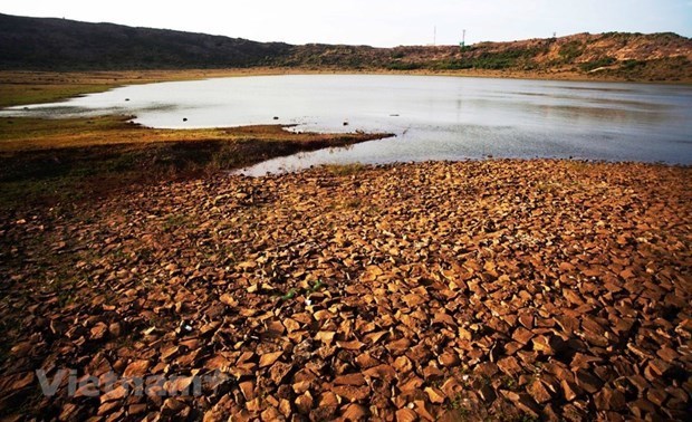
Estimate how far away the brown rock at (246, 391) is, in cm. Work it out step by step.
Edges: (246, 380), (247, 400)
Actual span ≈ 29.2 cm
Span in pixels = √((247 − 246)² + (400 − 380)²) = 20 px
Focal length ≈ 390 px
Depth = focal length × actual span / span in pixels = 390 × 29.2 / 20 = 569.4 cm
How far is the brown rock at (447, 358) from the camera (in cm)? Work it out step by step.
Edges: (437, 359), (460, 359)
Actual span ≈ 35.1 cm
Span in pixels = 460 − 437 = 23 px
Depth = focal length × actual span / span in pixels = 390 × 35.1 / 23 = 595.2 cm
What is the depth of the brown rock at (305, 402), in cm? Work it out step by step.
Edges: (299, 395), (309, 412)
Actual span ≈ 27.3 cm
Span in pixels = √((309 − 299)² + (412 − 395)²) = 20 px
Depth = focal length × actual span / span in pixels = 390 × 27.3 / 20 = 532.4 cm
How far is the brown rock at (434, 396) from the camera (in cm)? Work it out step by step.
Edges: (424, 388), (443, 402)
Actual span ≈ 33.2 cm
Span in pixels = √((443 − 424)² + (402 − 388)²) = 24 px
Depth = focal length × actual span / span in pixels = 390 × 33.2 / 24 = 539.5 cm
